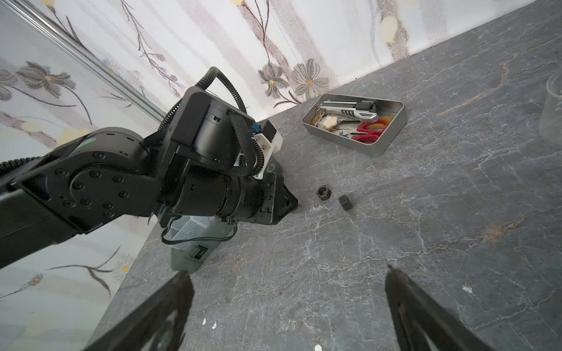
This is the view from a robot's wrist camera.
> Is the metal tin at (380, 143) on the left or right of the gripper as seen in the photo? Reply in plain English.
Relative to the end effector, the metal tin falls on the right.
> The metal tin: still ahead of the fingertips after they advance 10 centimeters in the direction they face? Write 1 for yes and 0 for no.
1
